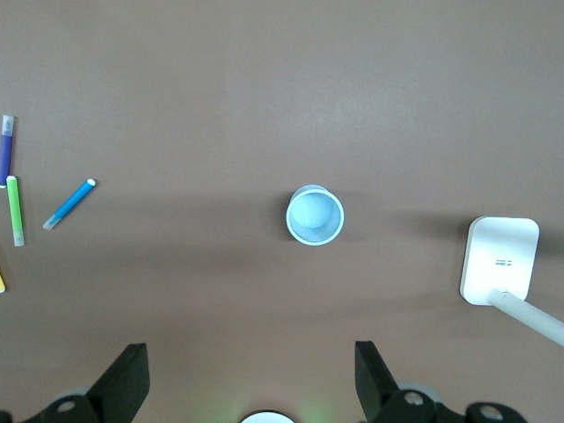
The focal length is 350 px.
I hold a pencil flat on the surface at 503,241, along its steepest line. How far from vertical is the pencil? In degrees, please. 88 deg
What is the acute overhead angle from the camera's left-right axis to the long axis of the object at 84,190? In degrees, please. 42 deg
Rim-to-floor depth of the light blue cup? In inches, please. 3.5in
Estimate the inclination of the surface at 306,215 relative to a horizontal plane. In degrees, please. 1 deg
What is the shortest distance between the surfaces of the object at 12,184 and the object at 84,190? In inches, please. 1.4in
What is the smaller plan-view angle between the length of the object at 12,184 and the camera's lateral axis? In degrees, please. 87 deg
